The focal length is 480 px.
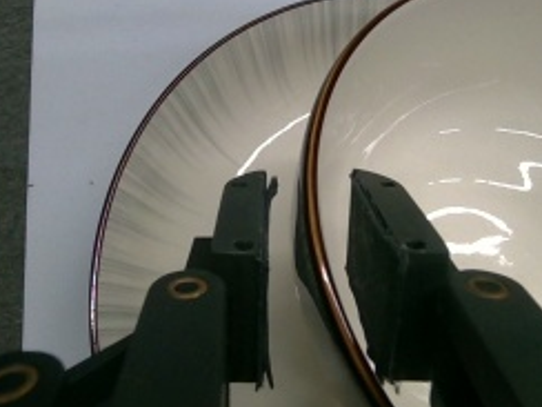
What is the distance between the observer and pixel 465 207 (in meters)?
0.142

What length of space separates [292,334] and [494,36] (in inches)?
3.64

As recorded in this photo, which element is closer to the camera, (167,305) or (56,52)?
(167,305)

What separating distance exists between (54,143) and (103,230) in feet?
0.184

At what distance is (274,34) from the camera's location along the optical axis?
14.6 centimetres

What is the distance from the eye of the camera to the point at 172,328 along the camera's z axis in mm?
61

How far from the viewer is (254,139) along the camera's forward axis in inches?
6.05

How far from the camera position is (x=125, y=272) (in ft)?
0.395

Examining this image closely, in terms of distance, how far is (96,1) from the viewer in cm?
17.8

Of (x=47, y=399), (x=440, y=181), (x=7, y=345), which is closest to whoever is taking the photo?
(x=47, y=399)

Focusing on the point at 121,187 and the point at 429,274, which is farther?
the point at 121,187

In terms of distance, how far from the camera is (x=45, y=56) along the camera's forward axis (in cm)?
16.7

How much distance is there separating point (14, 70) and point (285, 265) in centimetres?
90.2

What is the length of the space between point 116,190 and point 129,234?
0.012 metres

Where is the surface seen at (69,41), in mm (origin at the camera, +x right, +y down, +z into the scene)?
(-73, -59, 170)

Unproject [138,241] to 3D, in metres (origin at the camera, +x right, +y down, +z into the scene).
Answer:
(-0.034, 0.010, 0.125)

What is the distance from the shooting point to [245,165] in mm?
153

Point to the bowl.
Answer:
[509,94]

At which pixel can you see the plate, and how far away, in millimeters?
(201, 141), 141 millimeters
